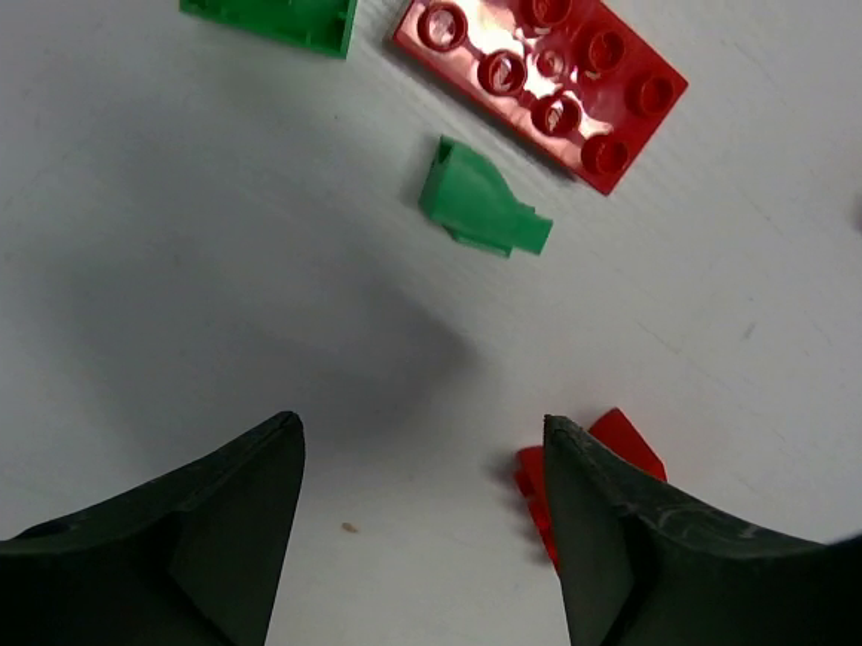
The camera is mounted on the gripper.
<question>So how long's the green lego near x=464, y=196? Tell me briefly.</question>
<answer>close to 0.036 m</answer>
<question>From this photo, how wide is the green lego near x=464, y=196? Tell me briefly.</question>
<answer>Around 0.019 m, I'd say.</answer>
